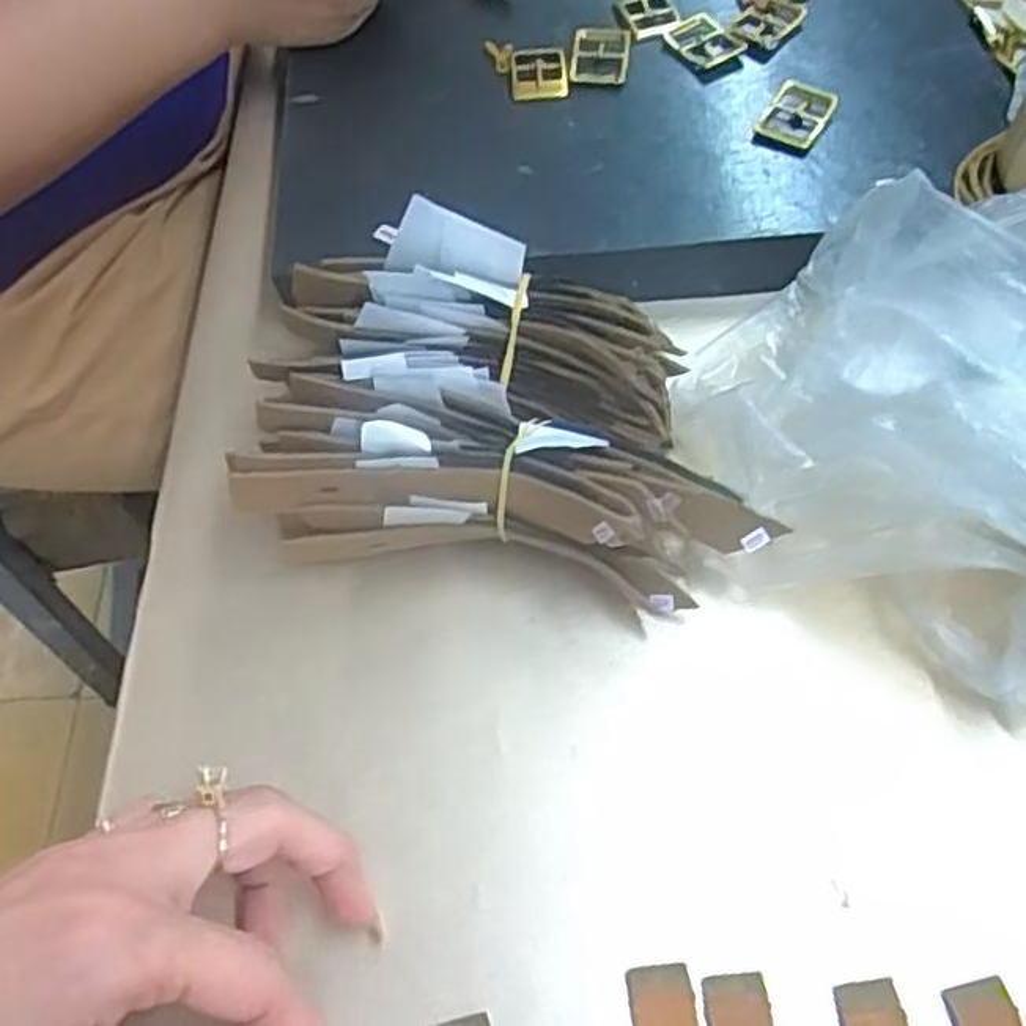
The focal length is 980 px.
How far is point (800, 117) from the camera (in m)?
0.39
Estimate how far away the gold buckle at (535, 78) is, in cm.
40.9
